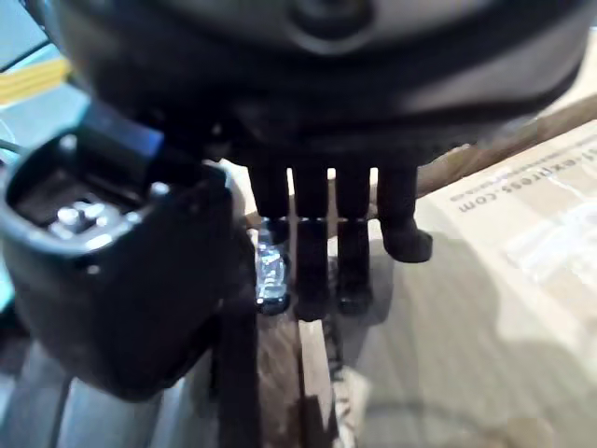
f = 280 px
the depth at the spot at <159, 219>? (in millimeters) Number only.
65
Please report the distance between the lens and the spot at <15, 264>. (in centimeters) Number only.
6.0
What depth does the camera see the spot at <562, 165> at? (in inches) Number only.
6.8
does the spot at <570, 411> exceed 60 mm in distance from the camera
yes
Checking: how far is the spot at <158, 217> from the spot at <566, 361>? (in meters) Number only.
0.159
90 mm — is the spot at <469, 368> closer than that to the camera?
no
